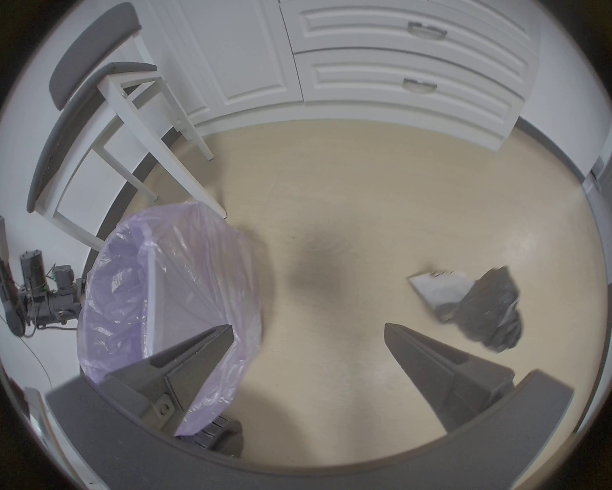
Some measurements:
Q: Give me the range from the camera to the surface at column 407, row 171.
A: 38.5 centimeters or so.
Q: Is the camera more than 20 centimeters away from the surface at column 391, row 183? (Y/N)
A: Y
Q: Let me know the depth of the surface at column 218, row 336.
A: 7.4 centimeters.
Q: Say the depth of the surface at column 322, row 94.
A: Approximately 45.8 centimeters.
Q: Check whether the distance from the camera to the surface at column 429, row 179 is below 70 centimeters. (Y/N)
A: Y
